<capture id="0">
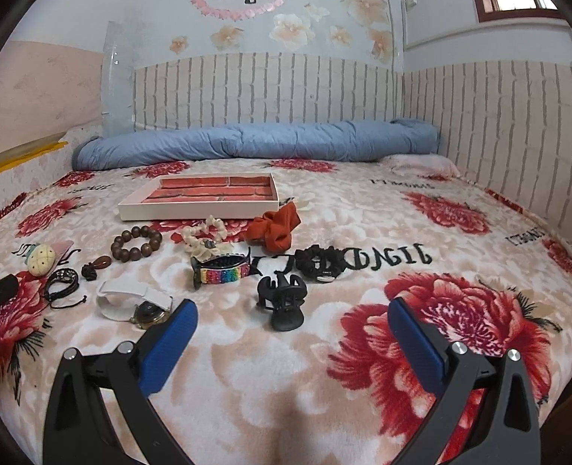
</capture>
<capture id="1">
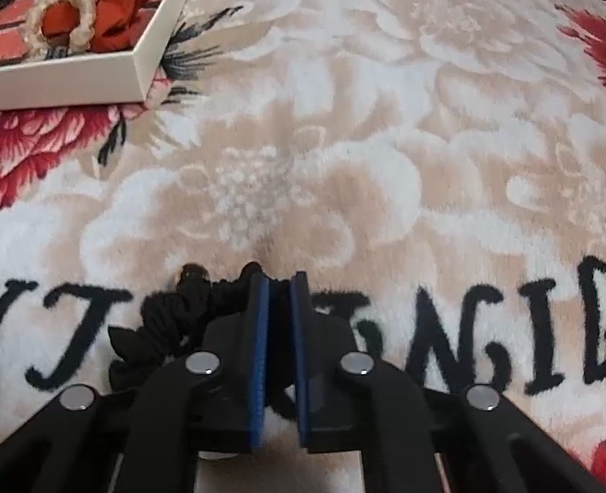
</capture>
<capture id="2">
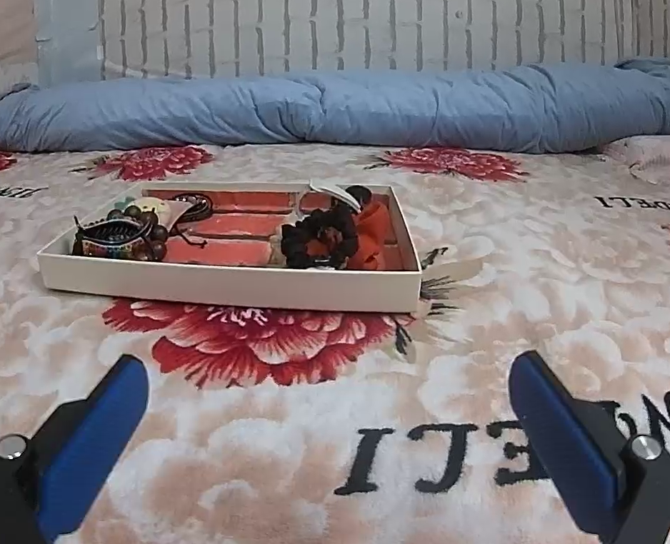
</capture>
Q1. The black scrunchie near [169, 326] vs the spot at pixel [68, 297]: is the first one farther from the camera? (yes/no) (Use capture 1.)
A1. no

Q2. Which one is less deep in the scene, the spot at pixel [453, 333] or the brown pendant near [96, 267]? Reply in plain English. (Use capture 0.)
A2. The spot at pixel [453, 333], I think.

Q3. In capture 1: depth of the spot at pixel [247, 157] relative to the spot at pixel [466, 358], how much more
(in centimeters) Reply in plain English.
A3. Roughly 5.5 cm farther from the camera.

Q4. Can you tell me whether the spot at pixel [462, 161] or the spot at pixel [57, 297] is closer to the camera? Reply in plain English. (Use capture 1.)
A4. The spot at pixel [57, 297] is the nearer one.

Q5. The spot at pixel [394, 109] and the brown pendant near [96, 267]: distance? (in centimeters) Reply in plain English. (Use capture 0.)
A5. 173.4 cm or so.

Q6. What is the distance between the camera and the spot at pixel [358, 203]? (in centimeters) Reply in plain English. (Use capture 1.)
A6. The spot at pixel [358, 203] sits about 17.6 cm away.

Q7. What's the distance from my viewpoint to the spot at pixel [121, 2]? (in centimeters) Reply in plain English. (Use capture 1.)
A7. 21.6 cm or so.

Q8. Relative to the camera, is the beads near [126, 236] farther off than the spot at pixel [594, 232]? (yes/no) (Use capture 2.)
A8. no

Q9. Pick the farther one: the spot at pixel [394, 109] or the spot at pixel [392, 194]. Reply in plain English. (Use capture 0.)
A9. The spot at pixel [394, 109] is farther.

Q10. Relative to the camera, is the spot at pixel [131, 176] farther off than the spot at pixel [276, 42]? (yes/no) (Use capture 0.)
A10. no

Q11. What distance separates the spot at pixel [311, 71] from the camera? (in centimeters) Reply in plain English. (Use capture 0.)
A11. Around 117.2 cm.

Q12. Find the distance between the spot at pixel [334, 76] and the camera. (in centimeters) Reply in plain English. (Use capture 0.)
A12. Roughly 119.1 cm from the viewpoint.

